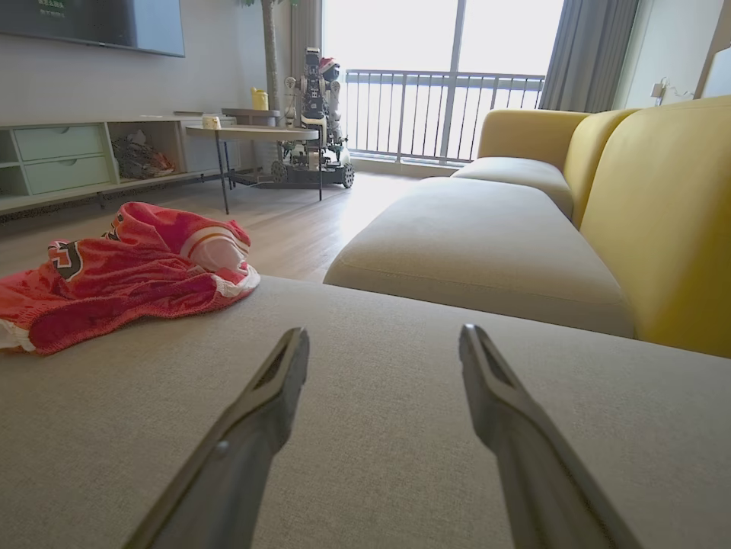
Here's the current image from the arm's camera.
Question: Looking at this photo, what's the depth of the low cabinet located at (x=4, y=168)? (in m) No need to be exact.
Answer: 1.73

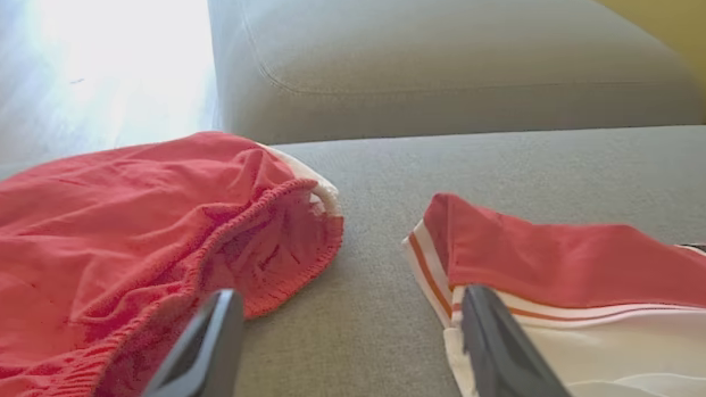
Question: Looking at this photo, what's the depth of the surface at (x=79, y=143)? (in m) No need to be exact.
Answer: 1.14

